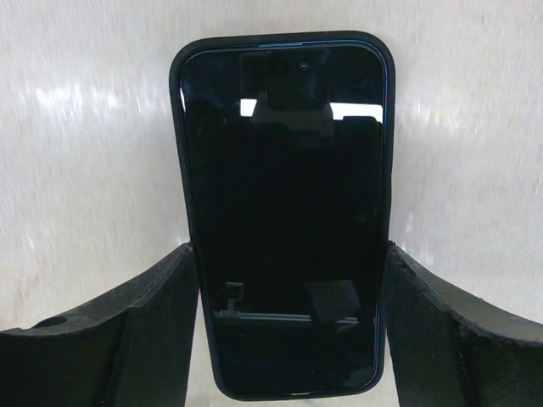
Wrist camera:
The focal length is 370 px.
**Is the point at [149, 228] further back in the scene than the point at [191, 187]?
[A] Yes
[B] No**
A

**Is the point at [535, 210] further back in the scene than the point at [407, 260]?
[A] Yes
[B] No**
A

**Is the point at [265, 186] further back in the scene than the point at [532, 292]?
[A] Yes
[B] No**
B

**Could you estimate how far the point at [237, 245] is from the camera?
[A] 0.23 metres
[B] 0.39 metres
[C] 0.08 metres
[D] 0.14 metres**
D

